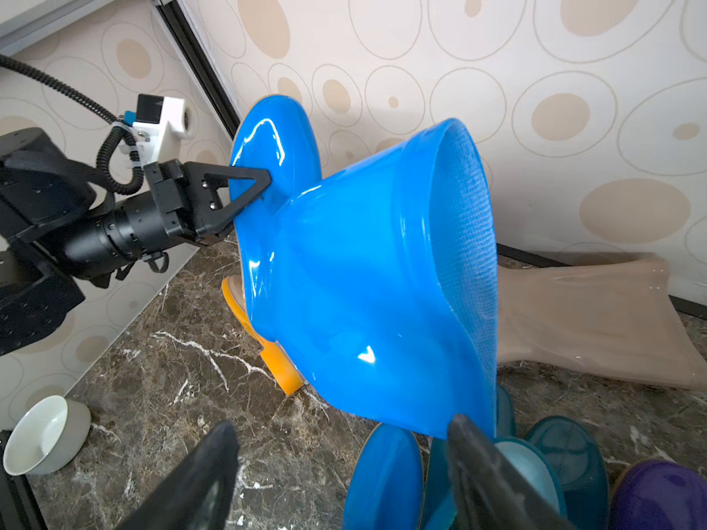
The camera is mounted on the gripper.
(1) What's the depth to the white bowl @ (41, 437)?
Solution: 49.7cm
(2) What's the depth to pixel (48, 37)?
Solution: 44.0cm
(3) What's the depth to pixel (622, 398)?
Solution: 37.8cm
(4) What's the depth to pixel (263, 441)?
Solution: 43.4cm
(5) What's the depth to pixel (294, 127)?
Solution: 29.9cm
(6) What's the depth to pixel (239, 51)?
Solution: 55.3cm
